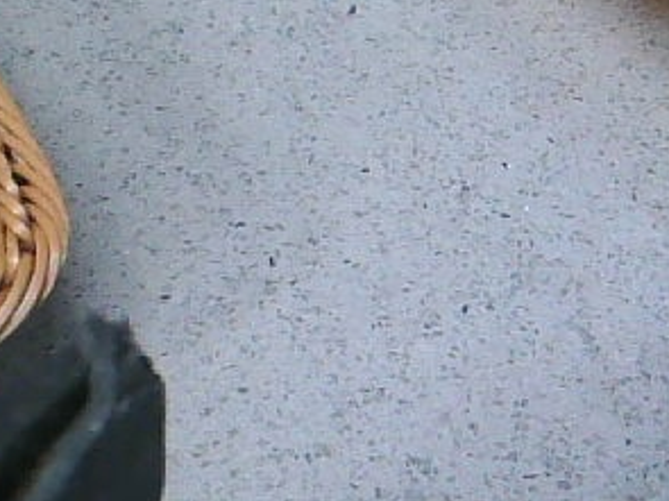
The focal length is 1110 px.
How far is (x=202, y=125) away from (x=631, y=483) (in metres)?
0.18

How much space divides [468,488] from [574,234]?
9.4cm

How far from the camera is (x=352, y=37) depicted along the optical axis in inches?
16.09

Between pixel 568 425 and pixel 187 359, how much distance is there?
4.38 inches

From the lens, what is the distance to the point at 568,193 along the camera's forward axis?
1.197 ft

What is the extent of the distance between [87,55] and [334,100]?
0.09 meters

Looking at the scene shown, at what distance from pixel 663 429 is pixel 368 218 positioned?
0.372 feet

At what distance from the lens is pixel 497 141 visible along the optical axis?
379mm

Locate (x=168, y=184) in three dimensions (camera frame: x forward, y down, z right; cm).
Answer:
(37.0, -2.2, -5.3)

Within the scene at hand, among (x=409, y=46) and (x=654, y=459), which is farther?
(x=409, y=46)

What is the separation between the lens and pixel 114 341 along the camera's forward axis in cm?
10.4

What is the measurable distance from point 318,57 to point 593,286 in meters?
0.13

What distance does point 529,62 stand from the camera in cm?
40.0

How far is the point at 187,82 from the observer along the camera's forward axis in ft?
1.30

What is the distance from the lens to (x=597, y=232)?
0.36 meters

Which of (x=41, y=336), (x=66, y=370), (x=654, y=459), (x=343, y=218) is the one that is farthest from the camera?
(x=343, y=218)

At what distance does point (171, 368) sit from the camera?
1.087ft

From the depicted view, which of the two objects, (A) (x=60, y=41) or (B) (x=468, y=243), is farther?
(A) (x=60, y=41)

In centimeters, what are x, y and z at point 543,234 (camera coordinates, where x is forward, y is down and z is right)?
(35.6, -0.5, 6.7)

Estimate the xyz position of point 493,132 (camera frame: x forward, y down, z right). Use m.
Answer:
(0.381, -0.041, 0.055)

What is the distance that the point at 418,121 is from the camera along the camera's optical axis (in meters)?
0.39

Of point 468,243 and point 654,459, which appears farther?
point 468,243

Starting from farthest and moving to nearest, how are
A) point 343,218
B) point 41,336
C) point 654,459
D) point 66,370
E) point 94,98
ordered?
point 94,98 > point 343,218 > point 41,336 > point 654,459 > point 66,370
